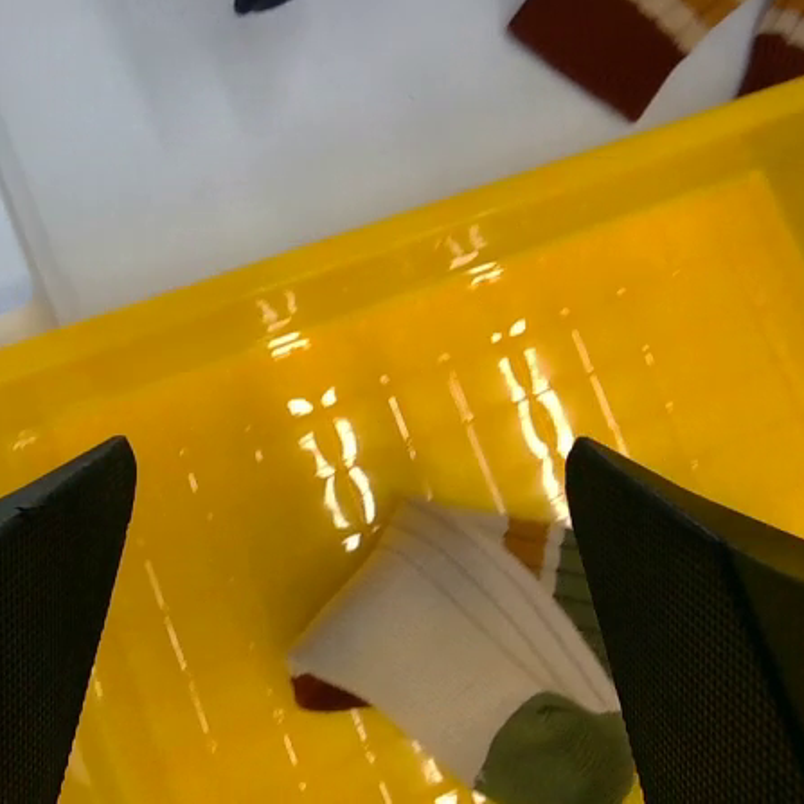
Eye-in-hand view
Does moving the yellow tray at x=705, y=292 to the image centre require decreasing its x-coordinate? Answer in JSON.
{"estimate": "yes"}
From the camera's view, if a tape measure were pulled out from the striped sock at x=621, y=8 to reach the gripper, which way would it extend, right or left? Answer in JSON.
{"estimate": "left"}
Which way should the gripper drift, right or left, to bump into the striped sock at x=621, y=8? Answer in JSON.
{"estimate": "right"}
